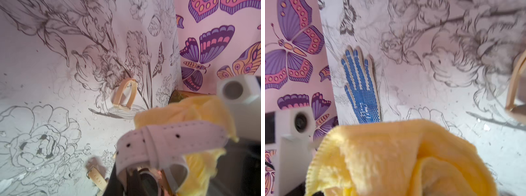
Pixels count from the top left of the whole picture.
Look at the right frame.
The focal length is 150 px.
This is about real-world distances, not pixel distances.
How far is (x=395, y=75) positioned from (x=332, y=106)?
0.439 m

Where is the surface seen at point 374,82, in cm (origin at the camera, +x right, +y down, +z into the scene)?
(-4.1, -2.8, 29.1)

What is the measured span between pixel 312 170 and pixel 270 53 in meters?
0.472

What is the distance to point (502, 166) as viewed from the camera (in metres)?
0.173

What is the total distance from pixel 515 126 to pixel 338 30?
0.339 m

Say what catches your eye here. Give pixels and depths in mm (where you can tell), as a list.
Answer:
- blue glove (361, 90): 329 mm
- bunched yellow cloth (397, 166)

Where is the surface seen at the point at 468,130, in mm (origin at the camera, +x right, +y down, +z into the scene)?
(85, 36, 188)

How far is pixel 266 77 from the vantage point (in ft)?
1.342

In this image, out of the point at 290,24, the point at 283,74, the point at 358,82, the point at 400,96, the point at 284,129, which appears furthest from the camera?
the point at 283,74

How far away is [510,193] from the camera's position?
0.177 m

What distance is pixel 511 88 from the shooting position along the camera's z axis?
0.128 m

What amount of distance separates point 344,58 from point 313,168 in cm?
31.1

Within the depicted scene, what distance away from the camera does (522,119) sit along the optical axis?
121 millimetres

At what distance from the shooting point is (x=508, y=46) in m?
0.137

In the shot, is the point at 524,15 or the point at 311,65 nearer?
the point at 524,15

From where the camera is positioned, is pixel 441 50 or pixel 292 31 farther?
pixel 292 31

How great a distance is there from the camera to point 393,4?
20.6cm

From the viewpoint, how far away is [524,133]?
0.149 metres
